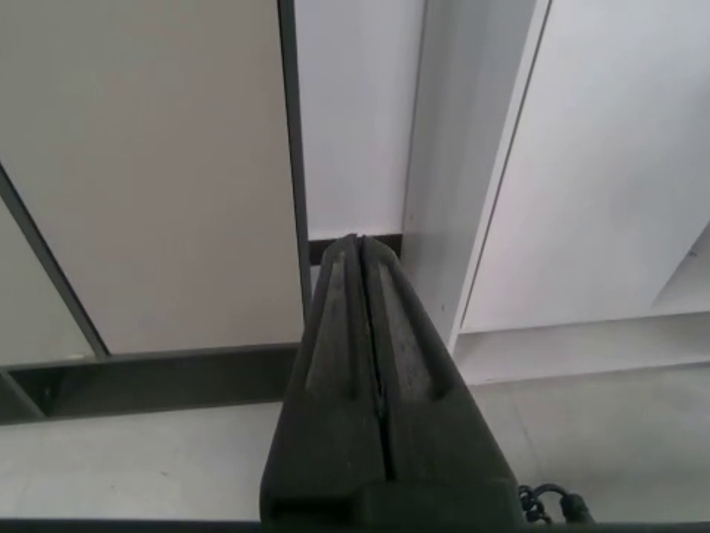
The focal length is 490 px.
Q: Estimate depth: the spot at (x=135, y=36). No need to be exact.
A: Around 12 in
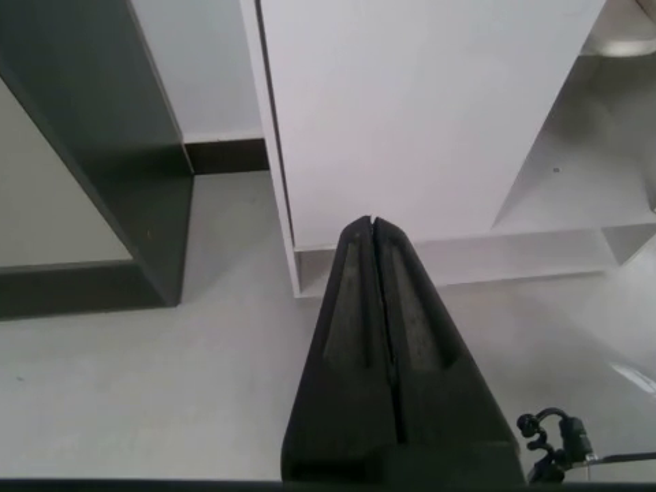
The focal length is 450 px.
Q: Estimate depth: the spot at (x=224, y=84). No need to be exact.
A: Around 24 in
